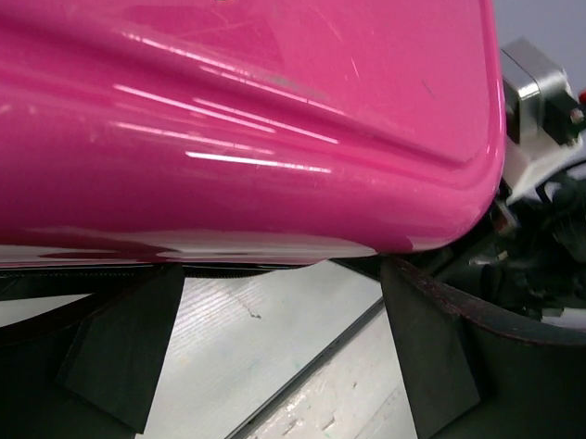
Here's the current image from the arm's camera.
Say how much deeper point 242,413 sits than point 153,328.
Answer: 178 millimetres
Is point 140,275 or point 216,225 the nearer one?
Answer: Point 216,225
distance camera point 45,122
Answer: 57 millimetres
